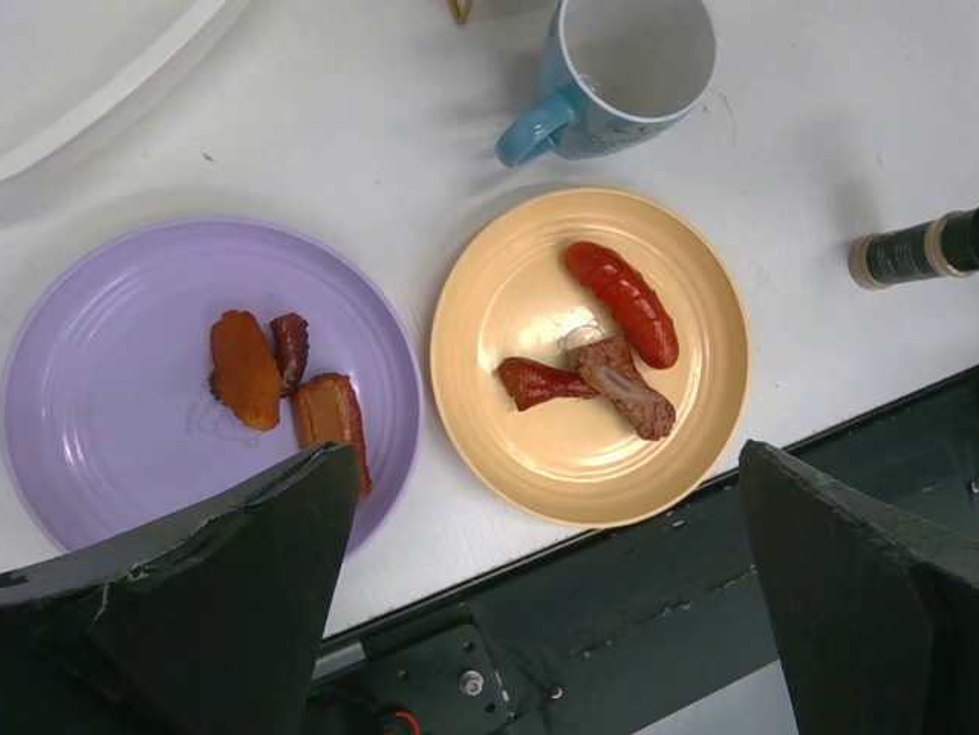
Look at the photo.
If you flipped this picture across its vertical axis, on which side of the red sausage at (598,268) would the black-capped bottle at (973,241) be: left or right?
Left.
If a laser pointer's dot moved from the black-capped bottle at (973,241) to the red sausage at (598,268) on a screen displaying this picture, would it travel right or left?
Left.
